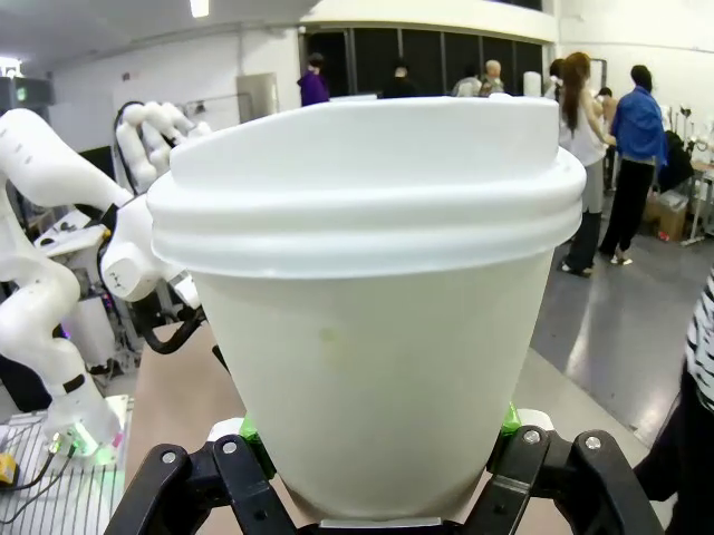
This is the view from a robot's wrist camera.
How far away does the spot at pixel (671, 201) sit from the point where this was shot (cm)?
340 centimeters, roughly.
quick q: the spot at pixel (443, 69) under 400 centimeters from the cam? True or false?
false
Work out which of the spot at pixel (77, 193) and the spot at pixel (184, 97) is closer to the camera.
The spot at pixel (77, 193) sits closer.
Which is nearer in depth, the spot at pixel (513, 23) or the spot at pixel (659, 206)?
the spot at pixel (659, 206)
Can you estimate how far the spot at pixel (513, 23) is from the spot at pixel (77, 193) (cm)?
Close to 731 centimeters.
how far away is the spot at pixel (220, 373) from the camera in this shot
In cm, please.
Estimated at 77 centimeters.
